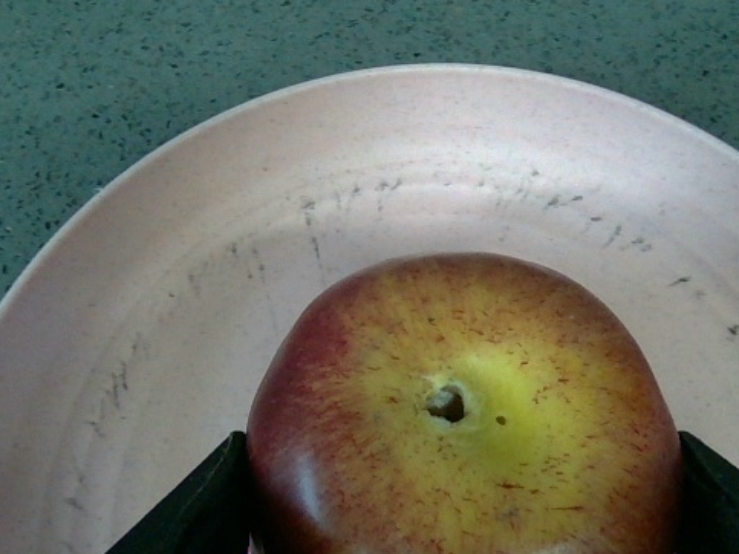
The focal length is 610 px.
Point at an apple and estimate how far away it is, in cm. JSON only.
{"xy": [464, 444], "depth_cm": 8.2}
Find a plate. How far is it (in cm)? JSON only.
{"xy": [120, 360], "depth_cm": 15.7}
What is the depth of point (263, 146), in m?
0.167
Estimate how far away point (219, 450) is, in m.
0.092
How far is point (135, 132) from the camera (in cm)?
19.2
